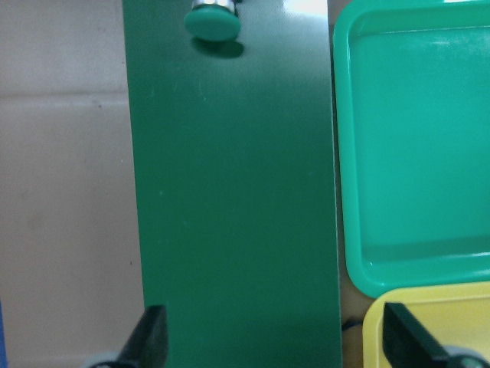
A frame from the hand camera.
### To aim at the green button located at (211,23), must I shift up or down in what my camera sees?
up

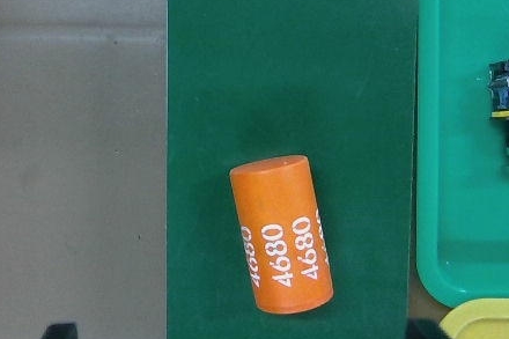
### To aim at the orange cylinder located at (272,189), must I shift up or down in what my camera sees?
up

